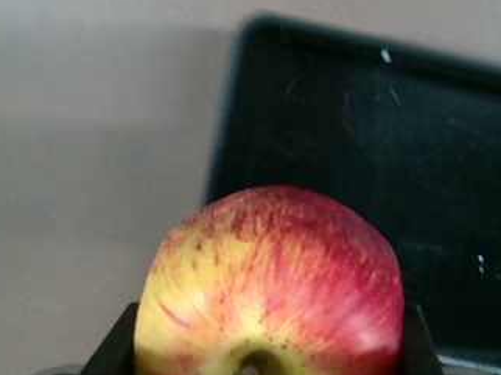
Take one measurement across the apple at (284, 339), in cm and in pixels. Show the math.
Actual size ≈ 5.8 cm
Opposite edges: (134, 339), (400, 339)
Apparent size = 400 − 134 = 266 px
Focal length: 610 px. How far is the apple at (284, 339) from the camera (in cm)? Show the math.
Distance from the camera = focal length × actual size ÷ apparent size = 610 × 5.8 ÷ 266 = 13.3 cm
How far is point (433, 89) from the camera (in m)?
0.35
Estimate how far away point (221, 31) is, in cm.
35.3
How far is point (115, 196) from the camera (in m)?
0.37
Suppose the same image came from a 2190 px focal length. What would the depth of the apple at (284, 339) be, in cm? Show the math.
Distance from the camera = focal length × actual size ÷ apparent size = 2190 × 5.8 ÷ 266 = 47.8 cm
